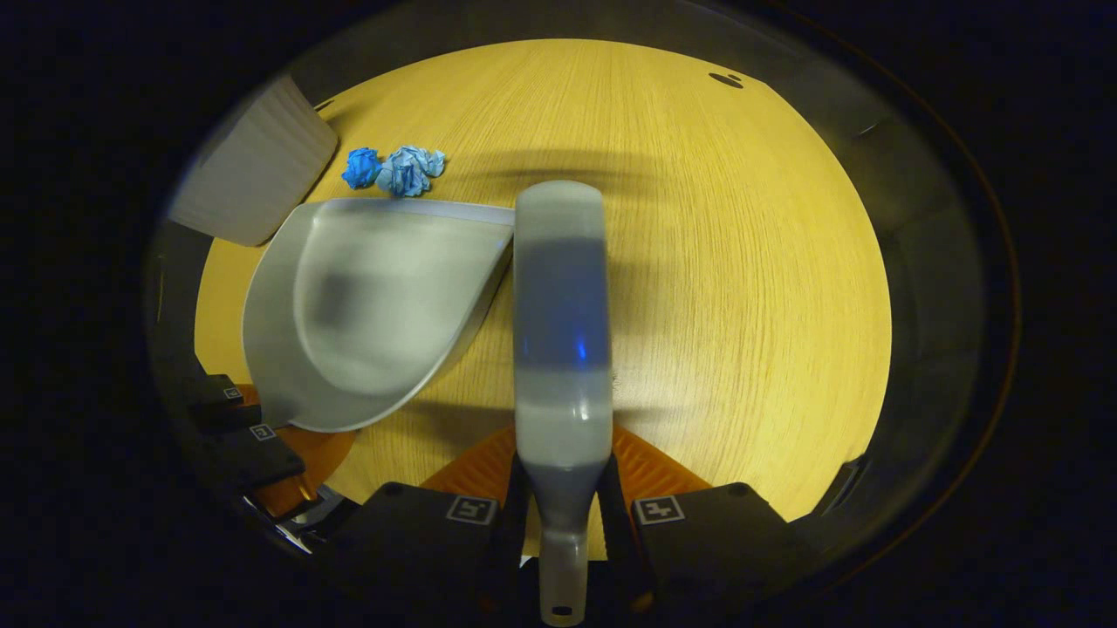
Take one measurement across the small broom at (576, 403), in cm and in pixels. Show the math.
True size ~ 3.4 cm
Edge pixels: (515, 406), (611, 402)
Apparent size = sqrt((611 - 515)**2 + (406 - 402)**2) = 96 px
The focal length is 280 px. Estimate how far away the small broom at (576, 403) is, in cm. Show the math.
Distance from the camera = focal length * true size / apparent size = 280 * 3.4 / 96 = 9.9 cm
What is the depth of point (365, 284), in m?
0.149
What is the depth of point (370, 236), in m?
0.152
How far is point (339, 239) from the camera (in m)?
0.152
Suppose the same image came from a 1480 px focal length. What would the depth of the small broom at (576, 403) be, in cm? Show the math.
Distance from the camera = focal length * true size / apparent size = 1480 * 3.4 / 96 = 52.4 cm
